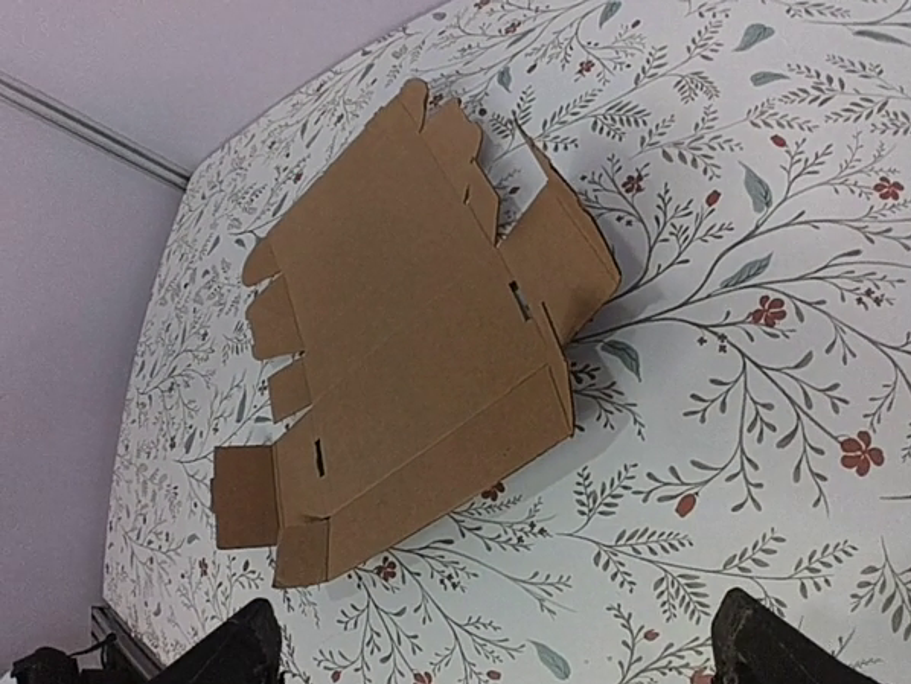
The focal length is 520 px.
**How far away along the pointing direction is the cardboard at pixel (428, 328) from the gripper fingertips?**
0.236 metres

**From the jaws, how far left or right is the cardboard?**
0.037 metres to the left

